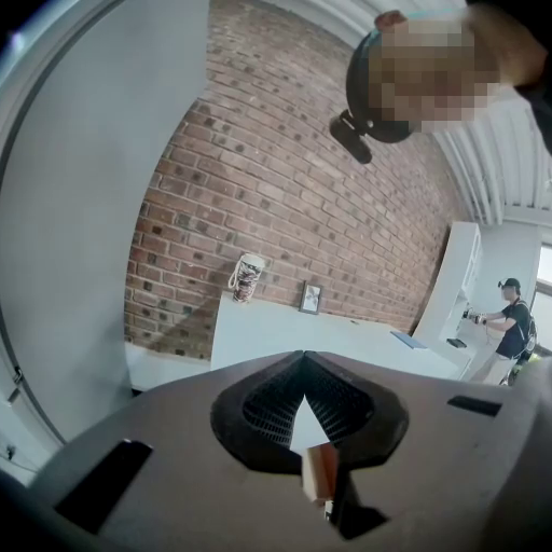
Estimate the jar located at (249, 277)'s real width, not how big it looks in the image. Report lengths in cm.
9.3 cm
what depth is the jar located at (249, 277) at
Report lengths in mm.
558 mm
